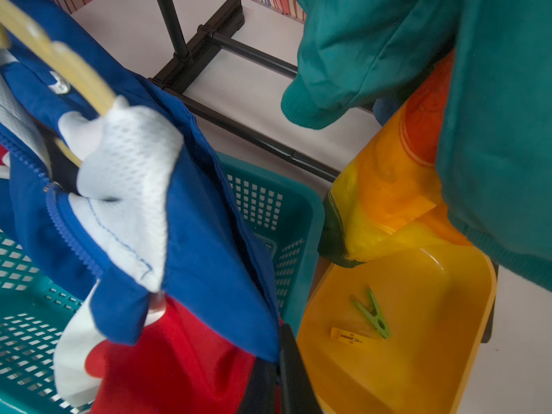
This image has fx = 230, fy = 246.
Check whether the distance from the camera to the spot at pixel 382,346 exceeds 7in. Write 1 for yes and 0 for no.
1
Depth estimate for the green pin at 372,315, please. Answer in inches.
I'd estimate 11.8in.
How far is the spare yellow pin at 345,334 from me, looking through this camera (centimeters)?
It's 29.1cm away.
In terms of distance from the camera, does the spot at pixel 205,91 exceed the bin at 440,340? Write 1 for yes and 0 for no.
1
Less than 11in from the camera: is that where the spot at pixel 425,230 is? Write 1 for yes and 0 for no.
1
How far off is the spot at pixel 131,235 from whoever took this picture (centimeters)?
Approximately 7.7cm.
